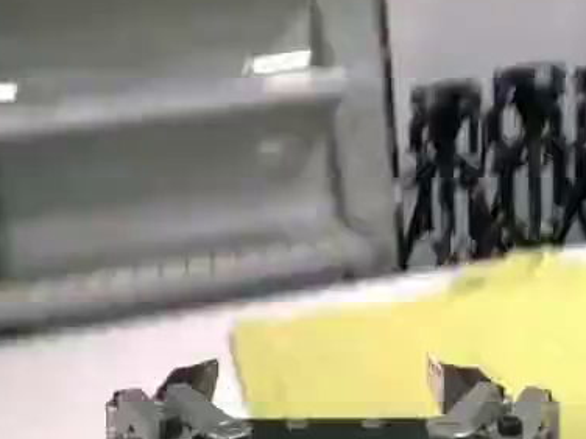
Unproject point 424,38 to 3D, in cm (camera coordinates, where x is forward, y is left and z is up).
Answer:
(165.8, -41.8, 57.4)

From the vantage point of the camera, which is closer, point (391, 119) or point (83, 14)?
point (391, 119)

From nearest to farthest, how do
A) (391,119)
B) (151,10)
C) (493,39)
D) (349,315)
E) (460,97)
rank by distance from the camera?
(349,315)
(391,119)
(460,97)
(151,10)
(493,39)

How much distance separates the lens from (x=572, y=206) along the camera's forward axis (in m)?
1.47

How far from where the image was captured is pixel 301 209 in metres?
1.47

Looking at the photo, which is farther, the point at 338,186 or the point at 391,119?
the point at 338,186

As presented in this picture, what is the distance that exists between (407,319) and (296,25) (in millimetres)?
1108

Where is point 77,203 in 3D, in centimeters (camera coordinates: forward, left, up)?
(136.8, 57.3, 4.2)

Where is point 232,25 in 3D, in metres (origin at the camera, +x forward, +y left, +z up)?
(1.410, 0.161, 0.520)

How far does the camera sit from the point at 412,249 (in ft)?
4.82

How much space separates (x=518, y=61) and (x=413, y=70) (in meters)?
0.38

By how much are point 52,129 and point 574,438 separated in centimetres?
100.8

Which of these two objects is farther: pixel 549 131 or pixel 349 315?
pixel 549 131

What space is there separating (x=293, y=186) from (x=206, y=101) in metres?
0.47

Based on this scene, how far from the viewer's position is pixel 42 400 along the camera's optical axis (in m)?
0.46

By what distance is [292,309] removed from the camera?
2.016ft

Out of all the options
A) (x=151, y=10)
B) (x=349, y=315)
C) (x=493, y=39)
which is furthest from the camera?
(x=493, y=39)

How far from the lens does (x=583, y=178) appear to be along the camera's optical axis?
152.0 cm

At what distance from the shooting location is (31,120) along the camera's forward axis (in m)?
0.99

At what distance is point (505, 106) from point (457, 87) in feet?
0.92

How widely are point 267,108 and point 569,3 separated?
1.13 m

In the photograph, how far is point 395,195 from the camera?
1018mm

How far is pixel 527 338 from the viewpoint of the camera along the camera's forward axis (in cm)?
45.5
